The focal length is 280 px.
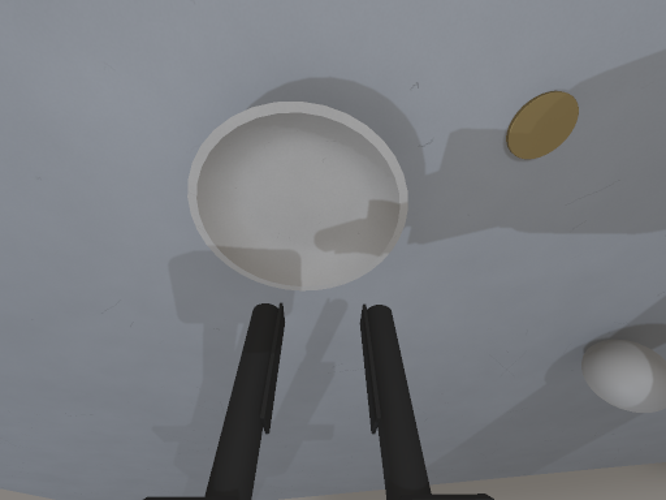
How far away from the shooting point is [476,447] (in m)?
0.343

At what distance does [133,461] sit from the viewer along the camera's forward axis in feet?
1.120

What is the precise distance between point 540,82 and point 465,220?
0.179 feet

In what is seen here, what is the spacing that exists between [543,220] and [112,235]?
194 millimetres

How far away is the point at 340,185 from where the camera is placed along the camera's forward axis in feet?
0.359

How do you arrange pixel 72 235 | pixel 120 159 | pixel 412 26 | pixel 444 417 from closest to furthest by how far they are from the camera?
1. pixel 412 26
2. pixel 120 159
3. pixel 72 235
4. pixel 444 417

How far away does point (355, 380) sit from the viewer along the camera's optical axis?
223 mm

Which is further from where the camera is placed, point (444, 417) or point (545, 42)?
point (444, 417)

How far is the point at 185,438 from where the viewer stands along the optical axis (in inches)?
11.60

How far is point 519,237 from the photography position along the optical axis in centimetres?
13.4

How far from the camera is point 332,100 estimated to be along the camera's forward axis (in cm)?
9.4

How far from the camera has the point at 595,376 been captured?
0.589 feet

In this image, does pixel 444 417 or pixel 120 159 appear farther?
pixel 444 417

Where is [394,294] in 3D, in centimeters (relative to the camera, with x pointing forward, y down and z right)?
(15.8, 2.5, 3.5)

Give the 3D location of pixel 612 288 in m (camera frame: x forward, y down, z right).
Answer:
(0.159, 0.022, 0.158)

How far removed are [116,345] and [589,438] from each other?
49.4 cm

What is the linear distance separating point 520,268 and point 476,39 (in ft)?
0.364
